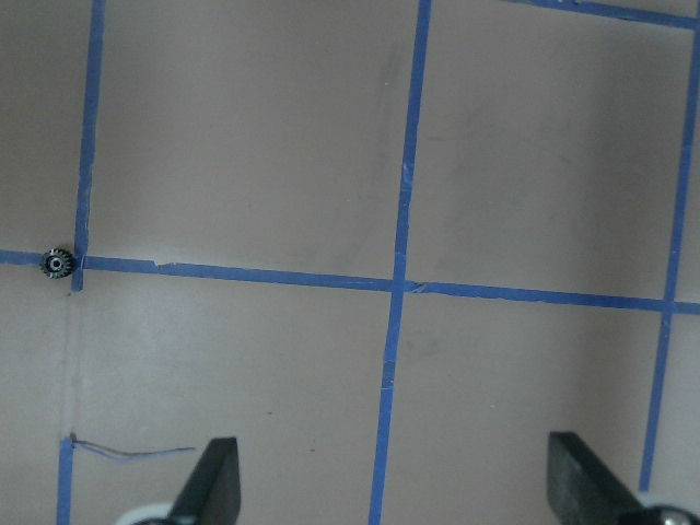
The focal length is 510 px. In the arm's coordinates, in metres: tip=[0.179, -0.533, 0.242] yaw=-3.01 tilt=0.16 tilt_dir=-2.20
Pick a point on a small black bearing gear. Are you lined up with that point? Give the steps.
Small black bearing gear: pixel (57, 261)
Going straight down, the gripper lands at: (334, 336)
Error right in the picture ≈ -0.209 m
Error up in the picture ≈ 0.063 m
Picture right, in the arm's axes = (cos(yaw), sin(yaw)) = (cos(-3.01), sin(-3.01)) = (-0.991, -0.131)
Picture up, in the arm's axes = (-sin(yaw), cos(yaw)) = (0.131, -0.991)
Move = error right × picture right + error up × picture up = -0.209 × (-0.991, -0.131) + 0.063 × (0.131, -0.991) = (0.215, -0.035) m
Goal = tip + move = (0.179, -0.533) + (0.215, -0.035) = (0.394, -0.568) m
Length of the move = √(0.215² + (-0.035)²) = 0.218 m
Lined up (within 0.02 m)? 0.218 ≥ 0.02, so no
